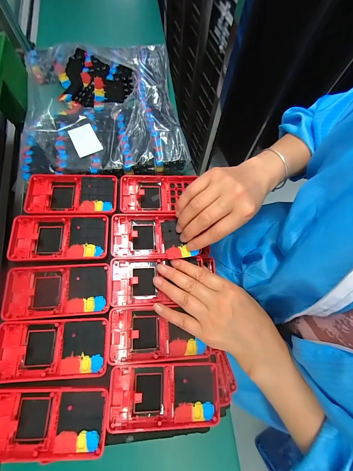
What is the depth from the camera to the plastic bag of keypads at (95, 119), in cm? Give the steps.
Opposite edges: (20, 152), (189, 151)
Actual span parallel to the image plane ~ 32.5 cm
Apparent span = sqrt((189 - 20)**2 + (152 - 151)**2) = 169 px
Focal length ~ 220 px
Distance = focal length * actual span / apparent span = 220 * 32.5 / 169 = 42.3 cm
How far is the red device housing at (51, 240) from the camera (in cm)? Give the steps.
Opposite edges: (9, 238), (108, 238)
Actual span parallel to the image plane ~ 13.2 cm
Apparent span = 108 - 9 = 99 px
Distance = focal length * actual span / apparent span = 220 * 13.2 / 99 = 29.3 cm
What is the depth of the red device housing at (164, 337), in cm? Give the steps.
Opposite edges: (108, 357), (209, 350)
Actual span parallel to the image plane ~ 12.2 cm
Apparent span = sqrt((209 - 108)**2 + (357 - 350)**2) = 101 px
Distance = focal length * actual span / apparent span = 220 * 12.2 / 101 = 26.6 cm
